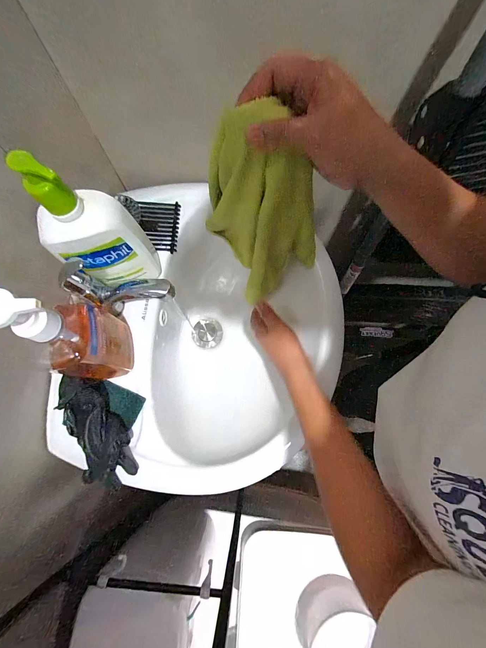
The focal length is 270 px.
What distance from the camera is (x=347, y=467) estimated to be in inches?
10.97

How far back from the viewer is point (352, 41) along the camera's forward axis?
0.970 feet

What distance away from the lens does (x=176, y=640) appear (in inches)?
18.50

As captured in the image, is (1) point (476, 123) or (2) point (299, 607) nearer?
(1) point (476, 123)

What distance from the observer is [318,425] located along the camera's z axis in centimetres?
30.9

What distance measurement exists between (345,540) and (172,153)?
575 mm

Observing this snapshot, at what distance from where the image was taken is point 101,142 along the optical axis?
18.00 inches

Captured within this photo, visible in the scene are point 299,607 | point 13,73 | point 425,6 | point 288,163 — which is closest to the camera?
point 288,163

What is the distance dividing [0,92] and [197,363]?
472 millimetres

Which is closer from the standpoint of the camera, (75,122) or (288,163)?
(288,163)

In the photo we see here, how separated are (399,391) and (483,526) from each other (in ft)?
0.509

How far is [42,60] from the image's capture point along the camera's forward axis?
1.173 feet

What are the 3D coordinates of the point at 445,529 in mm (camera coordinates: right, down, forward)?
(127, 129, 157)

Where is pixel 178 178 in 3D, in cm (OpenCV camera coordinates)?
(-11.9, -26.7, 51.3)

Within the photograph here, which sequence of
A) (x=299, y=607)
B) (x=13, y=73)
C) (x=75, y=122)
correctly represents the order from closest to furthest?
(x=13, y=73) < (x=75, y=122) < (x=299, y=607)

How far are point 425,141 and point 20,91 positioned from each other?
53.2 cm

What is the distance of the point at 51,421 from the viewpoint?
38.7 cm

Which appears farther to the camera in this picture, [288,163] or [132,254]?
[132,254]

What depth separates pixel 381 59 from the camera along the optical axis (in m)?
0.326

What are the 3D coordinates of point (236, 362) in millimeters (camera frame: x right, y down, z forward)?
(-11, 76, 516)

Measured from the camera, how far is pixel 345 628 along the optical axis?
0.561 meters

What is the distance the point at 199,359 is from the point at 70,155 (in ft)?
1.335

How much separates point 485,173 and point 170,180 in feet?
1.590
